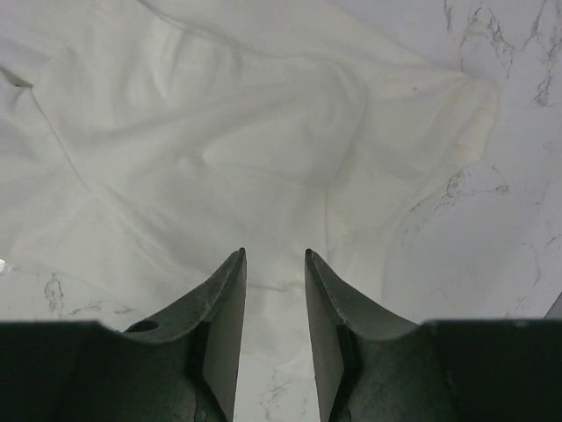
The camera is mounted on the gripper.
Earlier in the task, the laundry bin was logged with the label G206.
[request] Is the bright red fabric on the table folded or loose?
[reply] The fabric is off-white, not red, and lies loose.
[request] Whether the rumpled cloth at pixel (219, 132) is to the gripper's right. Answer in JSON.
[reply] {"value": false}
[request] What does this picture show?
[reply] A loosely crumpled off-white cloth lies on a pale marble-patterned surface, with two dark gripper fingers at the bottom of the view.
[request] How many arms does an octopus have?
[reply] Eight arms.
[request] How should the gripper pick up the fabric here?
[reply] Pinch a raised fold or edge gently.
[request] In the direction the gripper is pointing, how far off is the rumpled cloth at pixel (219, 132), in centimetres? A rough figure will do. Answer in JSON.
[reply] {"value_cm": 10}
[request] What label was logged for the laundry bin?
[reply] G206
